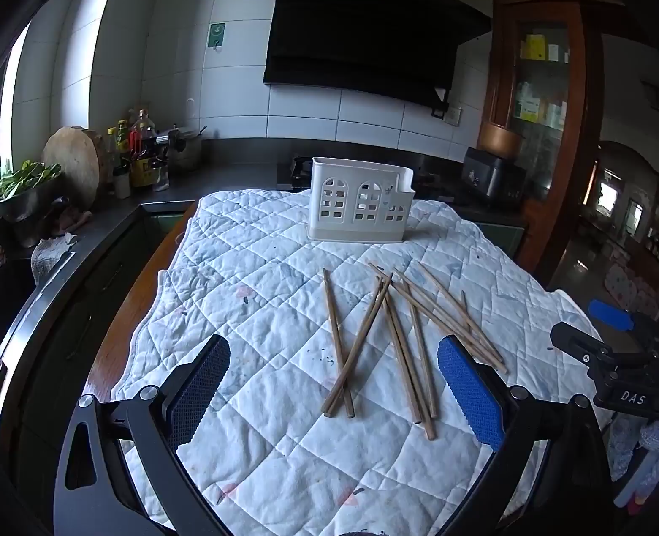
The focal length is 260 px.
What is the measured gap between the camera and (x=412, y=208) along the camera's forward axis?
27.60 inches

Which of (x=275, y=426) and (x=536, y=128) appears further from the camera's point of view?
(x=536, y=128)

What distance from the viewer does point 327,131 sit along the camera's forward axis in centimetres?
111.8

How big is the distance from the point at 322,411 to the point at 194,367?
16.5 cm

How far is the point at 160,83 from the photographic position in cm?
79.1

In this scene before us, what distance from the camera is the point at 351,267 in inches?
16.40

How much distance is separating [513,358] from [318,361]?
26.1 cm

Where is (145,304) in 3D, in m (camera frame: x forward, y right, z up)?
(0.299, -0.260, -0.052)

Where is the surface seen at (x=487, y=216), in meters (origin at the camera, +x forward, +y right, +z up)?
(0.903, 0.640, 0.207)

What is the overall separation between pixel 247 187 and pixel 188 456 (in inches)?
30.28

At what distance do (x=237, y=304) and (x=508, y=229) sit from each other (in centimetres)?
112.5

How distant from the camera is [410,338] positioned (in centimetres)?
29.8

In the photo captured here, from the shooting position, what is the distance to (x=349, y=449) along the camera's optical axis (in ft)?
0.594

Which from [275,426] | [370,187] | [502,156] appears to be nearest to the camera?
[275,426]

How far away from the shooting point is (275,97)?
3.216 ft

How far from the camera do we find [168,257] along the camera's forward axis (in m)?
0.398

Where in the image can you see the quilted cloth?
[255,261]
